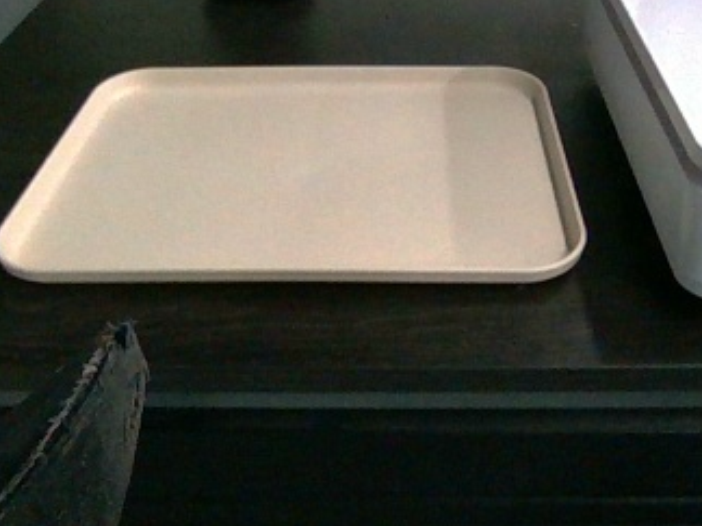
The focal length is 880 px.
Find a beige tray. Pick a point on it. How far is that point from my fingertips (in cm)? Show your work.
Where the fingertips would meet: at (487, 338), depth: about 10.0 cm
Beige tray: at (191, 174), depth: about 51.2 cm
Forward = object depth - fingertip depth = 51.2 - 10.0 = 41.2 cm
Right of the fingertips: about -13.7 cm
Down from the fingertips: about -0.3 cm
Total distance = sqrt(forward^2 + right^2 + down^2) = sqrt(41.2^2 + (-13.7)^2 + (-0.3)^2) = 43.4 cm
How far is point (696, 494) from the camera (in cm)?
41.2
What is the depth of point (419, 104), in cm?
57.8
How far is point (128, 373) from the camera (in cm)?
9.5
